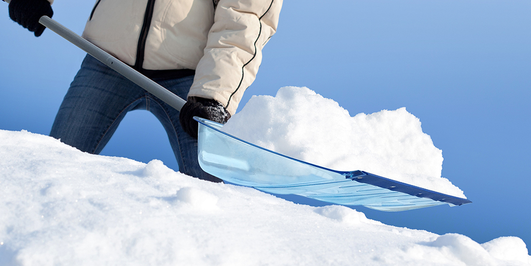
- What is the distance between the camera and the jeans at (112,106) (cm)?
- 99.0 centimeters
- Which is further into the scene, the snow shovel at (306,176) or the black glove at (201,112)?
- the black glove
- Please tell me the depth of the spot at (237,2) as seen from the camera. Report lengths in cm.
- 91.8 centimeters
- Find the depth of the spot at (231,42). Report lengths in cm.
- 92.1 centimeters
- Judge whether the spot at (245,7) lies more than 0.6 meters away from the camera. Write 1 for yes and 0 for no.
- 1
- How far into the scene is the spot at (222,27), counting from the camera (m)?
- 0.931 meters
